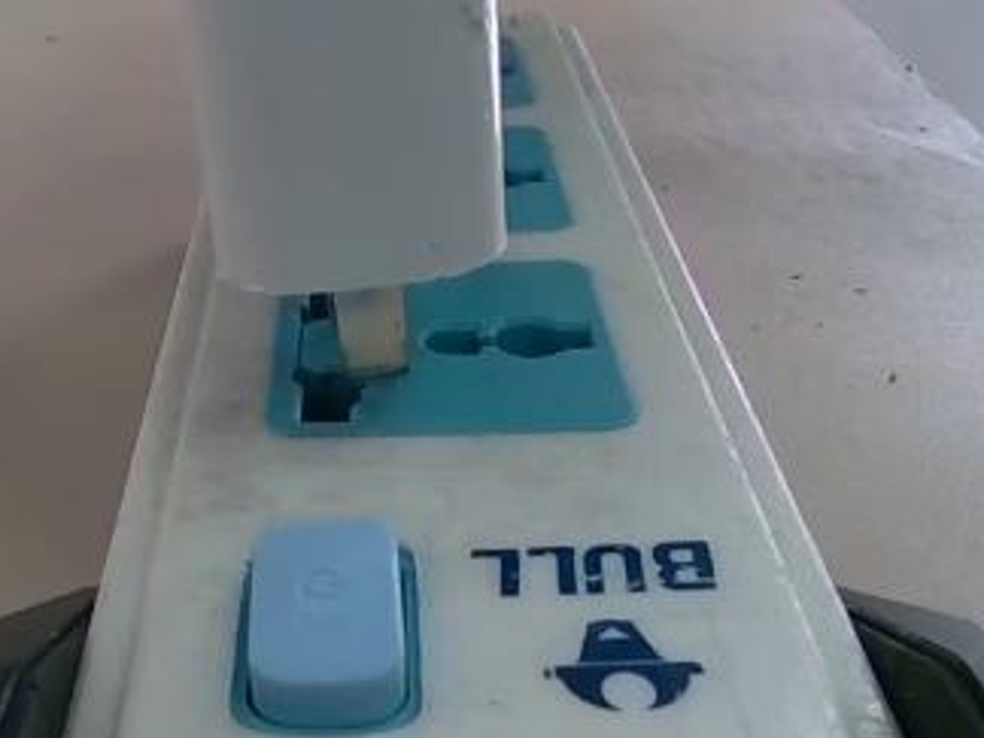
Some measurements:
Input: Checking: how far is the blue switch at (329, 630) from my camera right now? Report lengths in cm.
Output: 8.3 cm
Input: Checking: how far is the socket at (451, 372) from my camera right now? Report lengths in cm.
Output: 11.6 cm
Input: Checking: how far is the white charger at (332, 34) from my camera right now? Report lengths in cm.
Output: 8.2 cm
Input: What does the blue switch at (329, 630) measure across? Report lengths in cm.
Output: 1.2 cm
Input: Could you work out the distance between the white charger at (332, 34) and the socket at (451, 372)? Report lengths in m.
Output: 0.040 m
